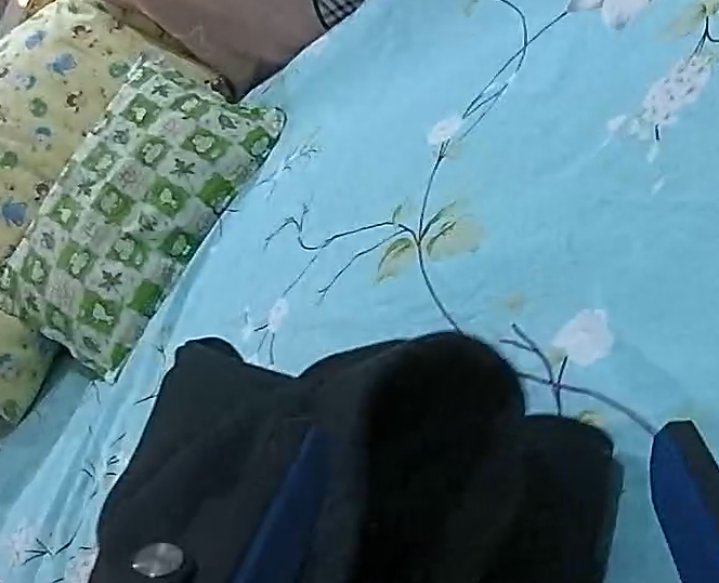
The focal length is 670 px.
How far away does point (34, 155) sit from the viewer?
728mm

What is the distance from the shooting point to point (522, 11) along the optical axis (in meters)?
0.448

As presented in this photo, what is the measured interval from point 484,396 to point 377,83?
0.460 metres

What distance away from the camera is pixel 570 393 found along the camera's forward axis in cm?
22.2

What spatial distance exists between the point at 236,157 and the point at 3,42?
0.433 meters

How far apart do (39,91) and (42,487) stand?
1.533ft

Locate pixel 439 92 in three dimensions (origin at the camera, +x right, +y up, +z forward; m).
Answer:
(0.056, 0.147, 0.475)

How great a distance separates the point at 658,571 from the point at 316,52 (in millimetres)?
618

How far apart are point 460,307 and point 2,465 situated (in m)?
0.606

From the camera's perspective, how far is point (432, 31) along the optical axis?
1.740ft

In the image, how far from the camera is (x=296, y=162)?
60.6cm

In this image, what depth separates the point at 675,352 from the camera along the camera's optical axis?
7.64 inches

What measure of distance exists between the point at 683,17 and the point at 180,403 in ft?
1.072

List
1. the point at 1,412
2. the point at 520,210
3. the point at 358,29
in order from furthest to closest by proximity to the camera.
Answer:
the point at 1,412, the point at 358,29, the point at 520,210

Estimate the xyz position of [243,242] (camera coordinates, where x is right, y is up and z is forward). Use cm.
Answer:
(-10.5, 4.2, 58.9)

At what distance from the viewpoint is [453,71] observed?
18.78 inches

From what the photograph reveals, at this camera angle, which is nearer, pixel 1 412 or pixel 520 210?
pixel 520 210

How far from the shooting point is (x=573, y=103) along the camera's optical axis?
344 mm

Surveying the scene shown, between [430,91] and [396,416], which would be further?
[430,91]

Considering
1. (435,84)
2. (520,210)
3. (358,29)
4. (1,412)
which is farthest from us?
(1,412)

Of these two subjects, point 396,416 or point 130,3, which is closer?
point 396,416

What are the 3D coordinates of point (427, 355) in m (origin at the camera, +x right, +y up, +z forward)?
(0.015, -0.014, 0.147)

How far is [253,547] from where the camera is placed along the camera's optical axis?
0.284 feet
